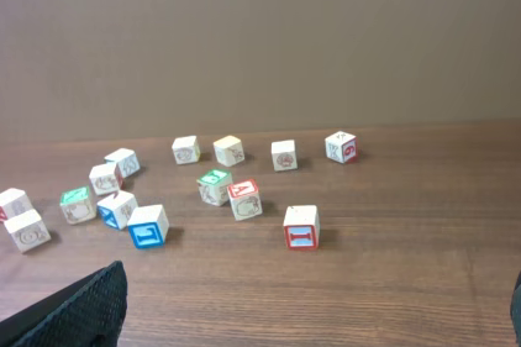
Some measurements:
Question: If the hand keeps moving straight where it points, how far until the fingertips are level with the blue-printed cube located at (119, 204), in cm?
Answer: 29.7 centimetres.

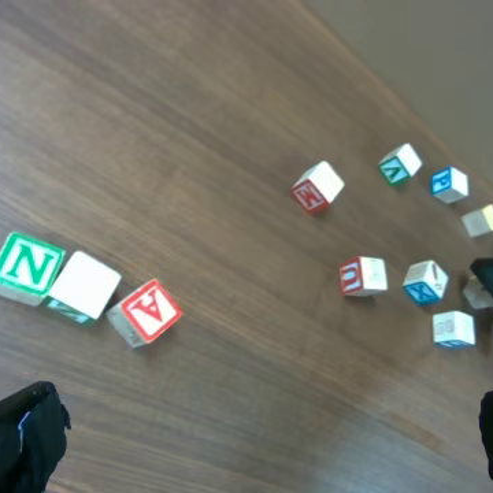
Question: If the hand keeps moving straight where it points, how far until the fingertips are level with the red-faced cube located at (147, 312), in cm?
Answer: 15.4 centimetres.

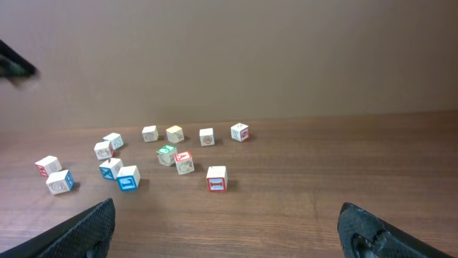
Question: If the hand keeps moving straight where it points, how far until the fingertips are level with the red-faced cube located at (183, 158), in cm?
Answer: 30.0 centimetres.

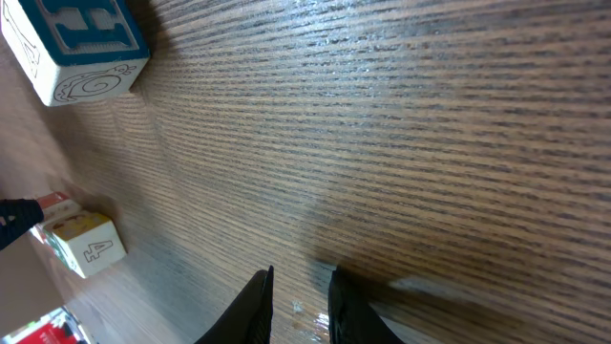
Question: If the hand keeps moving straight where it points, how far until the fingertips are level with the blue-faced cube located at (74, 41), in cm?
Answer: 2.8 centimetres.

